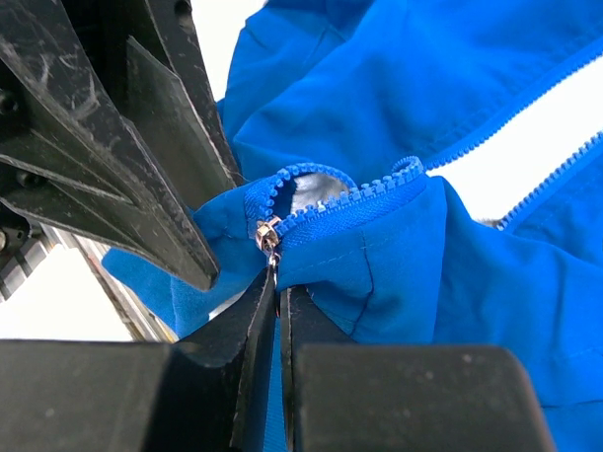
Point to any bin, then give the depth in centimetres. The camera can't see the bin from here.
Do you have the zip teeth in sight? yes
